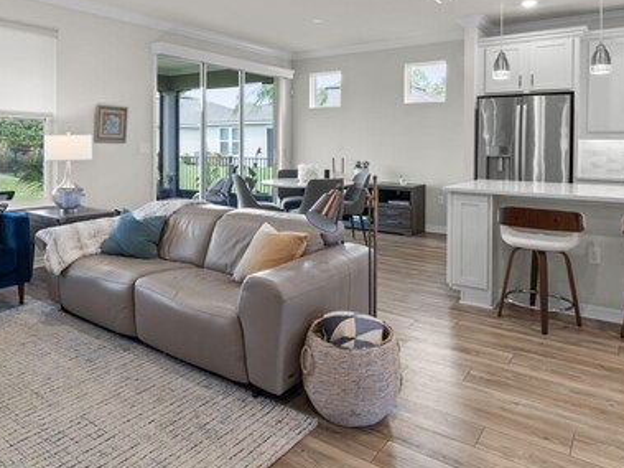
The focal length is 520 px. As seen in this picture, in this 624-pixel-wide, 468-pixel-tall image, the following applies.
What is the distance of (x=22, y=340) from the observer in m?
3.26

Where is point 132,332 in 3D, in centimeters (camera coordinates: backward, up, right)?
(-322, -61, -113)

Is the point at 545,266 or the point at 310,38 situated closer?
the point at 545,266

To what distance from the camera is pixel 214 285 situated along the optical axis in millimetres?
2982

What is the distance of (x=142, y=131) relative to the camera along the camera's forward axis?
19.5 ft

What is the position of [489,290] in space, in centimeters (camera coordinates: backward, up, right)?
(-426, -43, 137)

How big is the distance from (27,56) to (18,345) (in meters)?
3.05

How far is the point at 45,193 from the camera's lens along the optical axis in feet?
16.8

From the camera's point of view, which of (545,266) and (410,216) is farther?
(410,216)

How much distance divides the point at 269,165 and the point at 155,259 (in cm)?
505

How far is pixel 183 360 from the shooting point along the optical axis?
9.69 feet

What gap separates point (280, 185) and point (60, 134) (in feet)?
8.77

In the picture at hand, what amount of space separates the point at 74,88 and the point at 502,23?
511 centimetres

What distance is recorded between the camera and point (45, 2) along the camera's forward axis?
15.8ft

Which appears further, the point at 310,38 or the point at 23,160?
the point at 310,38

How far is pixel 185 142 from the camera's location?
6.89 m

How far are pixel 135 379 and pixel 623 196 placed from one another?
132 inches

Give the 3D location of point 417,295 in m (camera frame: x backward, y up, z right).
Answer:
(-4.60, -0.51, 0.88)

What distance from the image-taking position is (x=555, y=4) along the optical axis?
18.7 ft

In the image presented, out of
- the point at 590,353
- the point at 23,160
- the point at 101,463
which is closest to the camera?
the point at 101,463

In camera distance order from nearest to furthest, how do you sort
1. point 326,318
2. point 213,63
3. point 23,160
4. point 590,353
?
point 326,318, point 590,353, point 23,160, point 213,63

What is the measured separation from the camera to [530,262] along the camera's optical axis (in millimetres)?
4322

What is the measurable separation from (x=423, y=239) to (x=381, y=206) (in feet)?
2.75
